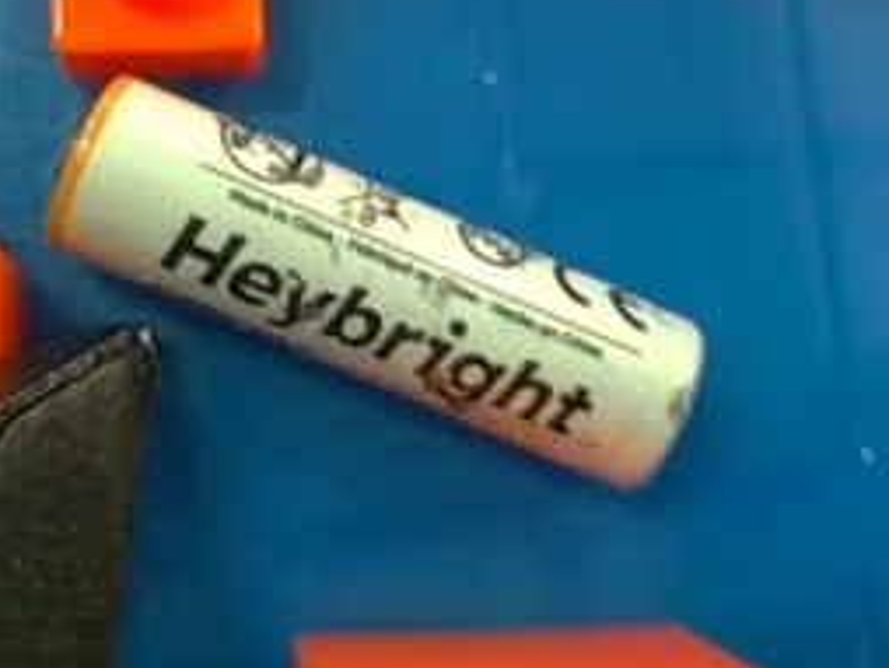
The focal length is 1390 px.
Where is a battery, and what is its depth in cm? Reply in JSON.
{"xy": [197, 208], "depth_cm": 10.0}
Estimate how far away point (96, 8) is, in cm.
10.5
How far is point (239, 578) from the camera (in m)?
0.108
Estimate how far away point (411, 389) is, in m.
0.106
